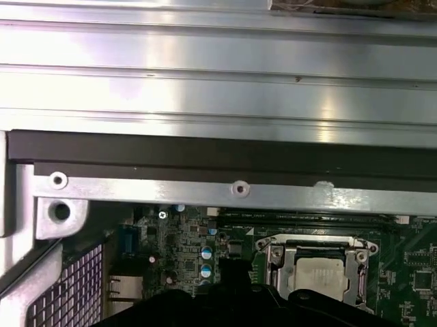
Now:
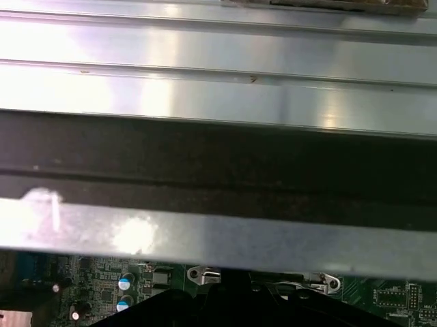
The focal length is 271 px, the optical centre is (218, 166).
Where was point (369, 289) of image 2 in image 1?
[401, 252]
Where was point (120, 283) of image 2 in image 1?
[203, 253]
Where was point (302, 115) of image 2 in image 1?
[339, 110]
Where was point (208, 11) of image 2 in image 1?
[259, 21]
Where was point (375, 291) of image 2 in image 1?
[406, 253]
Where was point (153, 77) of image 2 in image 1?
[212, 79]
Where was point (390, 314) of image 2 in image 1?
[417, 271]
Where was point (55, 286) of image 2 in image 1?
[151, 258]
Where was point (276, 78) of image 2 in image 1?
[318, 78]
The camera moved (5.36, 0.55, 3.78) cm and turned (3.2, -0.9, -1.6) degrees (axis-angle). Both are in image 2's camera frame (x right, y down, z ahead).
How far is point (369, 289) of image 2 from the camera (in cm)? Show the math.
In image 1: (401, 252)
Lens distortion: small
Without the rotation = (401, 252) rotated by (-3.2, 0.9, 1.6) degrees = (408, 275)
Shift in x = 408 - 369 = 39 px
Pixels from centre = 408 - 218 = 190 px
Depth = (focal length * move right - pixels from centre * move ahead) / shift = (271 * 5.36 - 190 * 3.78) / 39 = (1452.56 - 718.2) / 39 = 734.36 / 39 = 18.8 cm
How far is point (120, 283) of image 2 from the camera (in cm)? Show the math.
In image 1: (203, 253)
Lens distortion: small
Without the rotation = (203, 253) rotated by (-3.2, 0.9, 1.6) degrees = (204, 270)
Shift in x = 204 - 120 = 84 px
Pixels from centre = 204 - 218 = -14 px
Depth = (focal length * move right - pixels from centre * move ahead) / shift = (271 * 5.36 - (-14) * 3.78) / 84 = (1452.56 - (-52.92)) / 84 = 1505.48 / 84 = 17.9 cm
